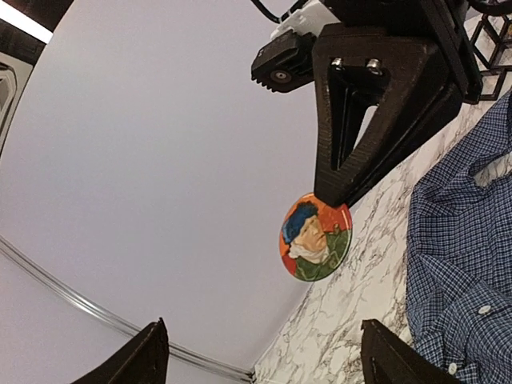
With the gripper as reference, the garment at (459, 232) sits to the right.
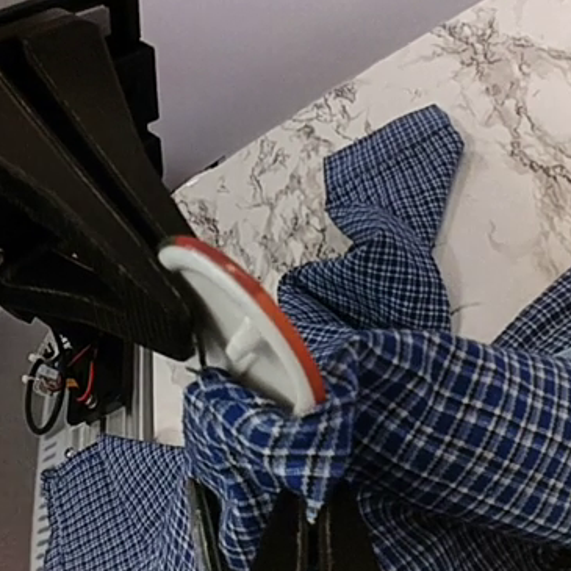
With the gripper as reference, the garment at (531, 473) sits to the right.
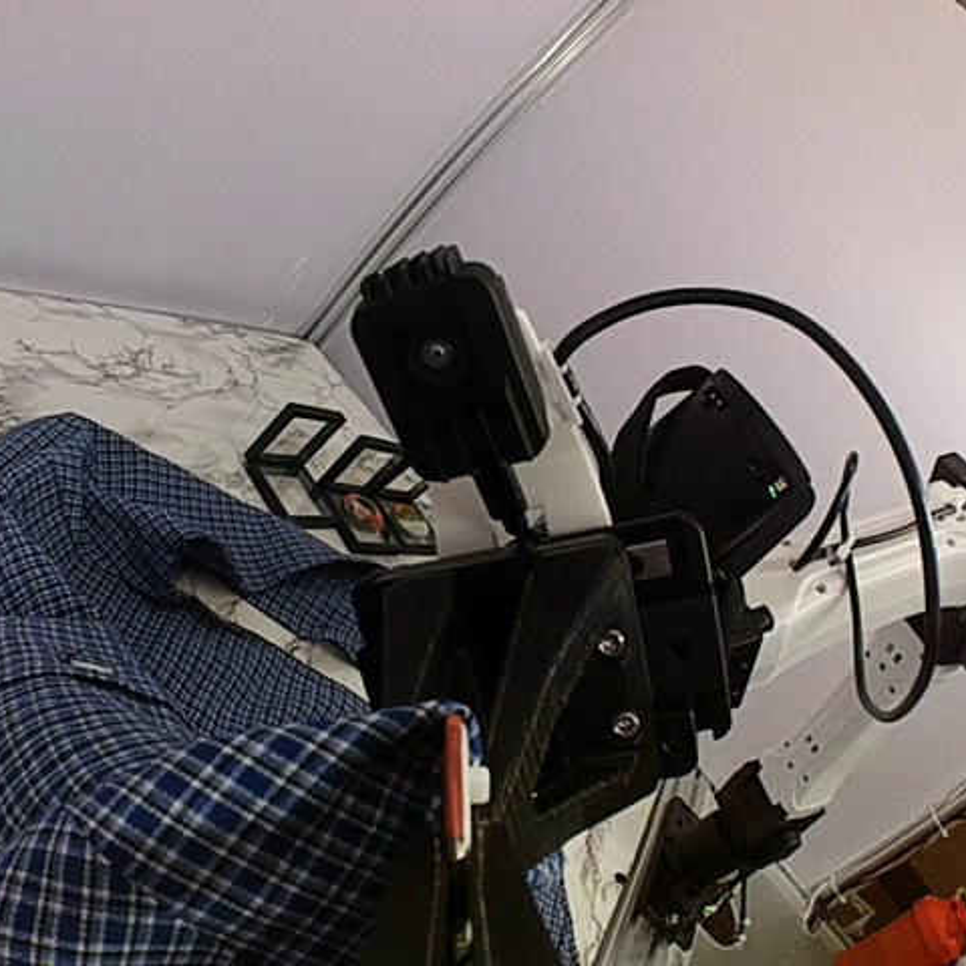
With the gripper as reference, the garment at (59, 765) sits to the left.
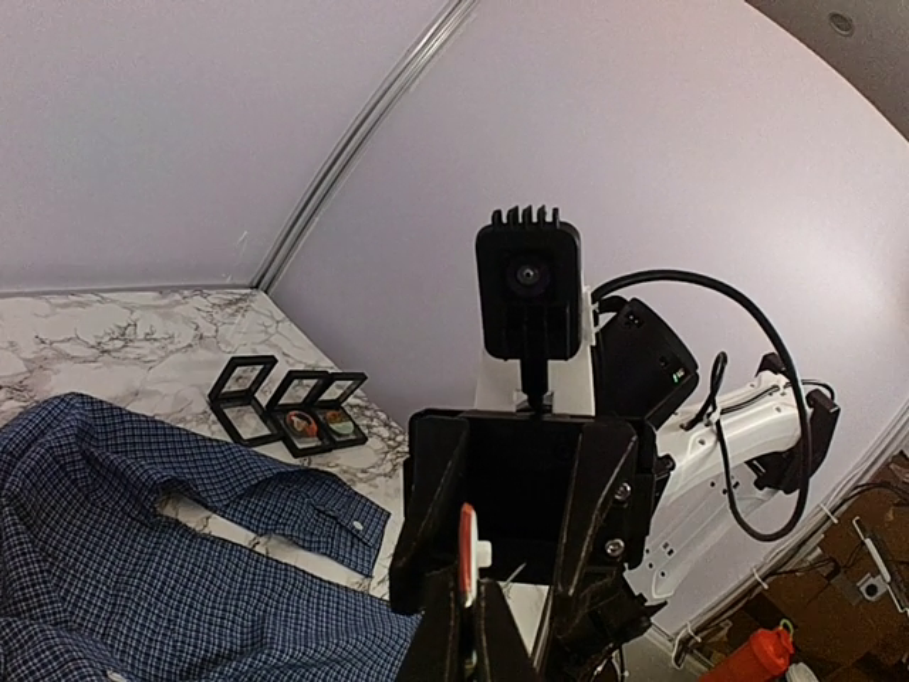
With the gripper as reference, the garment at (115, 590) sits to the left.
